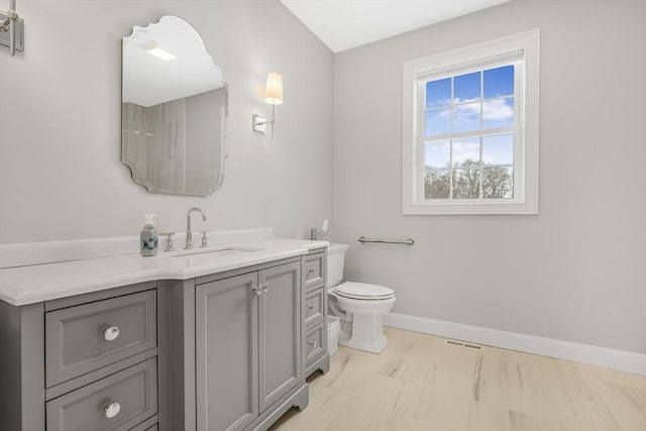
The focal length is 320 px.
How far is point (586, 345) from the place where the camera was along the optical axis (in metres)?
2.28

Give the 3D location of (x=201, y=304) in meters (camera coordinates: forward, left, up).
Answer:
(1.17, 0.45, -0.33)

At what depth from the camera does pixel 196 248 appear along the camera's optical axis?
176 cm

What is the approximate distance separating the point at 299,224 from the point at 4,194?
73.7 inches

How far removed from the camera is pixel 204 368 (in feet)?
3.86

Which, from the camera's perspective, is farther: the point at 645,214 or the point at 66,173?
the point at 645,214

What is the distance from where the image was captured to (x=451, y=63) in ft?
9.02

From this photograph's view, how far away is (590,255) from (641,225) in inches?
13.3

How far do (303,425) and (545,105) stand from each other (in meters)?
2.71

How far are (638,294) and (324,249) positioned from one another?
6.98 ft

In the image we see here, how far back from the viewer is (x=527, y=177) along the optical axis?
8.05ft

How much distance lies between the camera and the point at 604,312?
223 cm

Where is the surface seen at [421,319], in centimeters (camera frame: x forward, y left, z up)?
(287, -89, -94)

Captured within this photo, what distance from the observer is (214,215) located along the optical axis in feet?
6.42

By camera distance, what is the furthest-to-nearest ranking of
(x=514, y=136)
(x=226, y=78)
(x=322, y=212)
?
(x=322, y=212) → (x=514, y=136) → (x=226, y=78)

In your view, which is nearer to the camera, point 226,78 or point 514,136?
point 226,78

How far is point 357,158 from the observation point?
3.18 metres

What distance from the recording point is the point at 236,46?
2.10 m

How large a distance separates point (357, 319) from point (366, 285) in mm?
302

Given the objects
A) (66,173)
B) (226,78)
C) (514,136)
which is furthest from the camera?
(514,136)

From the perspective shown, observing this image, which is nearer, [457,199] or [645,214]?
[645,214]

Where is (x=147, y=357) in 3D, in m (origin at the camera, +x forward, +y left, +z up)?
(1.07, 0.59, -0.48)

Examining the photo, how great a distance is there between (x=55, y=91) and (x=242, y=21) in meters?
1.31
